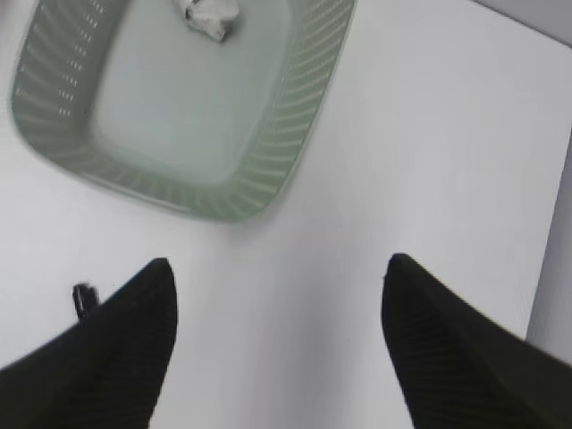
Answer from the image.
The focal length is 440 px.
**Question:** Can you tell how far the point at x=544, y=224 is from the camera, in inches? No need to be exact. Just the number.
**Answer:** 16

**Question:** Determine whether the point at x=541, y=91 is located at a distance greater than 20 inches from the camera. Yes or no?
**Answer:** No.

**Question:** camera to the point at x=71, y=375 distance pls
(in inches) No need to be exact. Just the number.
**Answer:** 3

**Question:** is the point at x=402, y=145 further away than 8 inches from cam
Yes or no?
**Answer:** Yes.

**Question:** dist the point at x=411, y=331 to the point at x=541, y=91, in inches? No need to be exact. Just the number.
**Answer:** 15

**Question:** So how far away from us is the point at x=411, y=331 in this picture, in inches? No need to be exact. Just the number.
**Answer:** 4

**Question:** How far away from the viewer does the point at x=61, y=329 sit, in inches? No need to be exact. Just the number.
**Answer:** 12

